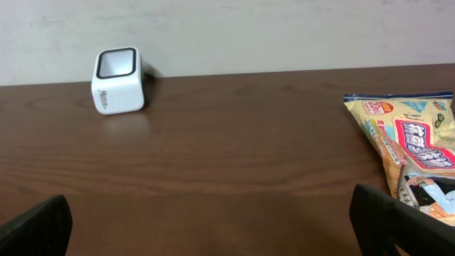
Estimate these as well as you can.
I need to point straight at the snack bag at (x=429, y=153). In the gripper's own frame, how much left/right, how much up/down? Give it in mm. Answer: right by 256, down by 100
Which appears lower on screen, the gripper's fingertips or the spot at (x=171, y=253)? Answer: the spot at (x=171, y=253)
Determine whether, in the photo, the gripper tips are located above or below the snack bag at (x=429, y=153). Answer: below
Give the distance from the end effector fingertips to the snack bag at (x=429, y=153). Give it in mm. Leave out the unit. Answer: 338
